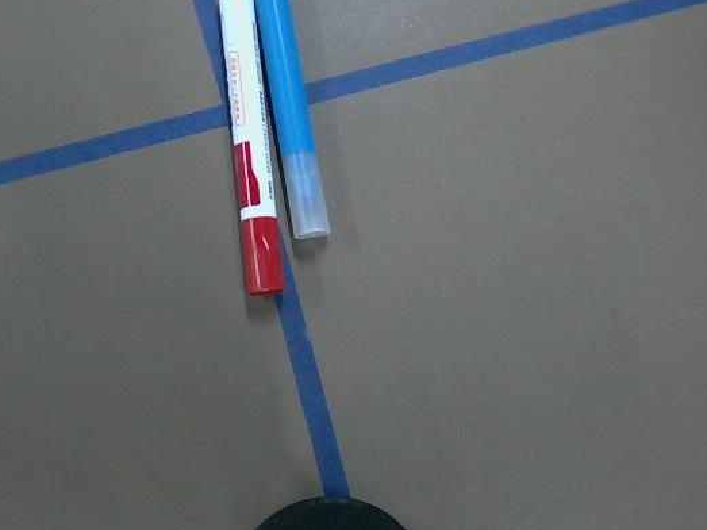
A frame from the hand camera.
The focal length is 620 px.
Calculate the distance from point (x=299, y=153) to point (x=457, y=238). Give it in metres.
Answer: 0.077
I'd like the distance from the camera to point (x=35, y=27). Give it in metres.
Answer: 0.273
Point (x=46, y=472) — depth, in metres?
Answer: 0.246
